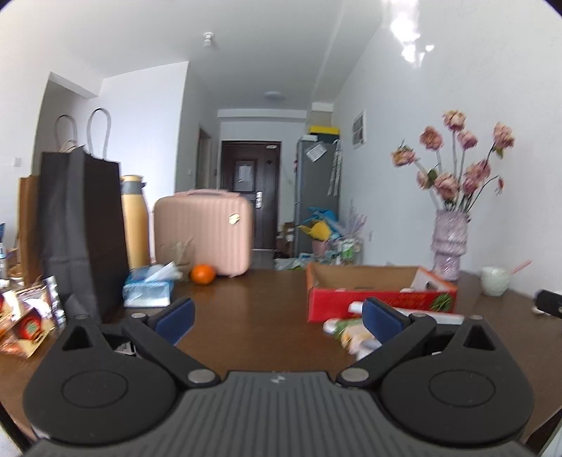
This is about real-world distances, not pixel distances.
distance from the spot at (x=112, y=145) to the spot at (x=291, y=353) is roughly 333 centimeters
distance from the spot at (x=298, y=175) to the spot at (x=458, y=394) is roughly 332 centimeters
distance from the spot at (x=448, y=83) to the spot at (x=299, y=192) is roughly 242 centimeters
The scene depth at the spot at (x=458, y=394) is 4 centimeters.
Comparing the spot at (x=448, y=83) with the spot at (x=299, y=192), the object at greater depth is the spot at (x=299, y=192).
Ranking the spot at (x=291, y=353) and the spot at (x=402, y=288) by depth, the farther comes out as the spot at (x=402, y=288).
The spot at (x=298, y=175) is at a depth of 326 centimeters.
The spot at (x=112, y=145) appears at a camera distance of 264 centimeters.
